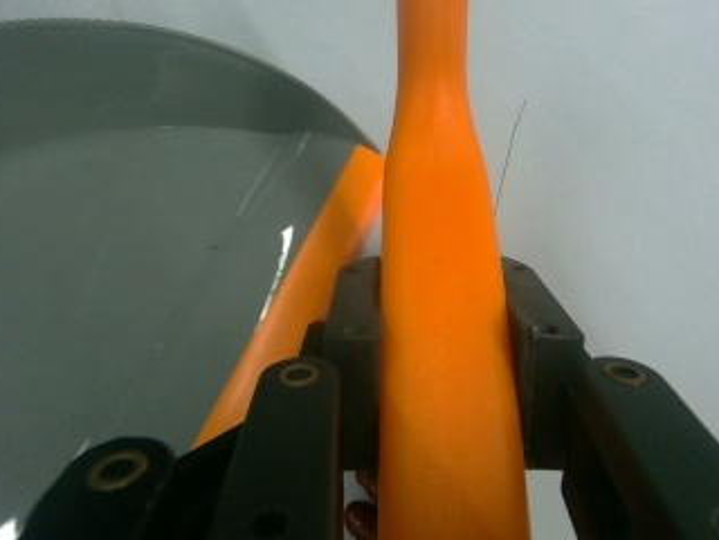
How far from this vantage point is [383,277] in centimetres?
9.4

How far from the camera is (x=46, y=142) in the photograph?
0.181 meters

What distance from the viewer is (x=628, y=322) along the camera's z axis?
0.511 feet

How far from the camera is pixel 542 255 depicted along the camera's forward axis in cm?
16.6

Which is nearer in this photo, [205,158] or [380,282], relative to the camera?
[380,282]

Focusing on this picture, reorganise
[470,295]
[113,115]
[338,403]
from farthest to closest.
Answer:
[113,115] → [470,295] → [338,403]

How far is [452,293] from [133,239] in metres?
0.121

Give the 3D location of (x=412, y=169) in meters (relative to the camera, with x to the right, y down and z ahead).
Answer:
(0.012, -0.022, 0.106)

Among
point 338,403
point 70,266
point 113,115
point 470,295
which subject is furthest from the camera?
point 113,115

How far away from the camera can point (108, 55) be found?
6.66 inches

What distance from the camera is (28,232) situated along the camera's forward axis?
0.165m

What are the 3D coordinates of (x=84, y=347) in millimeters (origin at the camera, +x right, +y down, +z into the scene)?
(-81, 23, 149)

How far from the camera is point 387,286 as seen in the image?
3.62 inches

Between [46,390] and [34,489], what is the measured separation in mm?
26

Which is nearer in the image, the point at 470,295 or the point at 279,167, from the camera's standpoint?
the point at 470,295

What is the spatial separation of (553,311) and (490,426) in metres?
0.023

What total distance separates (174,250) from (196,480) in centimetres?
11.2

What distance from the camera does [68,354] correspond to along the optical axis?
5.83 inches

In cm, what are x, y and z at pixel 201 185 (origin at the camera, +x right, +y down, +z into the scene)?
(-5.5, -3.0, 17.5)

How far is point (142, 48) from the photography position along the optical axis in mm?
169

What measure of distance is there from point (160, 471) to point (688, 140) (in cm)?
21.9

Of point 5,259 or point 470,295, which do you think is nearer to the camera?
point 470,295

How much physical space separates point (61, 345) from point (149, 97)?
94 mm
